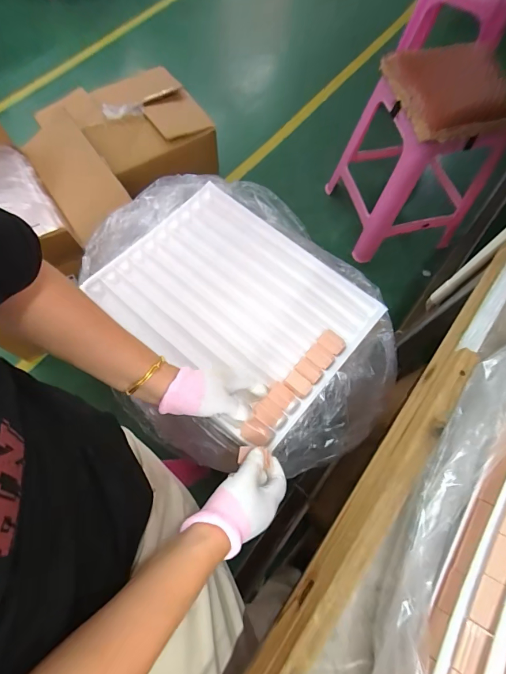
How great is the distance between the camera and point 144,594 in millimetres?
283

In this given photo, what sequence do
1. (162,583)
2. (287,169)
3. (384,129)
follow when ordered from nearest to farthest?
(162,583) → (384,129) → (287,169)

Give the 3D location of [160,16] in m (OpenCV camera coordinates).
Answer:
(-0.476, -1.650, 1.759)

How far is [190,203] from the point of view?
0.626m

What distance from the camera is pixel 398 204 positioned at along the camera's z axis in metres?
0.988

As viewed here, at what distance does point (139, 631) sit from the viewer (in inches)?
10.38

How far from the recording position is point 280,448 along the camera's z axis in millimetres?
525

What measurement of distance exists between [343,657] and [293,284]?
46.1cm

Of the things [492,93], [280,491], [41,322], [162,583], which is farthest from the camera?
[492,93]

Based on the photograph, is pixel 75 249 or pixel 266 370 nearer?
pixel 266 370

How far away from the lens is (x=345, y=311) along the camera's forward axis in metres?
0.556

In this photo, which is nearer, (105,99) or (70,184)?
(70,184)

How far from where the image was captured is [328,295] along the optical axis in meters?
0.569

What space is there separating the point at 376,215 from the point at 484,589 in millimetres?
1001

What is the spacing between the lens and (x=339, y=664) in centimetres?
27.8

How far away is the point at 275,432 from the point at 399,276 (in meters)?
0.955

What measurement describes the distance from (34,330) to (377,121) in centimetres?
121.1

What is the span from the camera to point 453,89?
0.797 metres

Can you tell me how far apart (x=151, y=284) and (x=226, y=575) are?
0.422 metres

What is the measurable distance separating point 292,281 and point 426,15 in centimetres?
122.5

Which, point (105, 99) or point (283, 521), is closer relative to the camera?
point (283, 521)

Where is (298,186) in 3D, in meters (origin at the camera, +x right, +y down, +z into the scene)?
(0.199, -0.651, 1.482)

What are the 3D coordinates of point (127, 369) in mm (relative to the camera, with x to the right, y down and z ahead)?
(-134, 35, 367)
